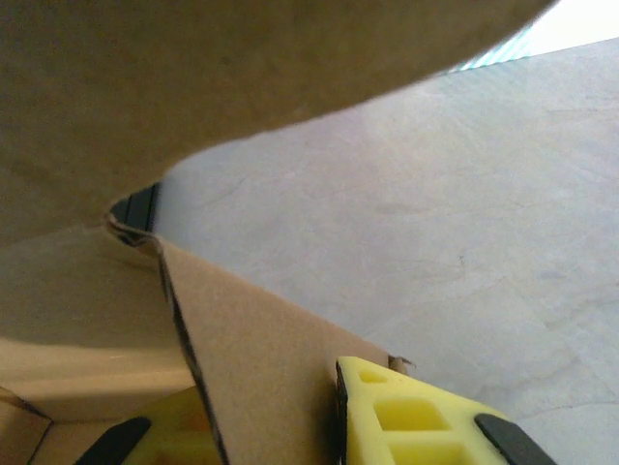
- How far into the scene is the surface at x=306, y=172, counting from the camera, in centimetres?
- 37.5 cm
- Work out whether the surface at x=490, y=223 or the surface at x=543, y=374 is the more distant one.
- the surface at x=490, y=223
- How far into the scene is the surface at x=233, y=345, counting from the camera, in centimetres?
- 6.3 cm
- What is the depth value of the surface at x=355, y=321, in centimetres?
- 25.9 cm
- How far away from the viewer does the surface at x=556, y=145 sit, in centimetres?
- 29.5 cm
